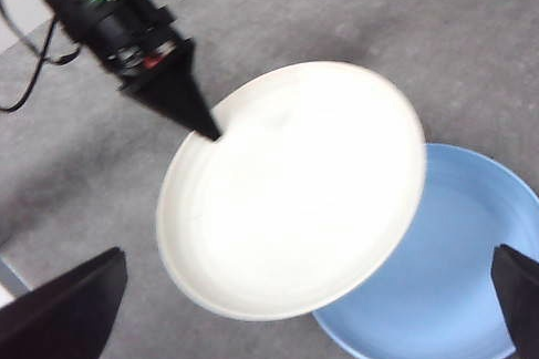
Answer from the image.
How far across, left or right, is the white plate at x=288, y=190 from the jaws?
left by 1.5 centimeters
Aligning with the blue plate at x=467, y=299. Lateral correction? Vertical correction?
right by 11.9 centimeters, down by 17.5 centimeters
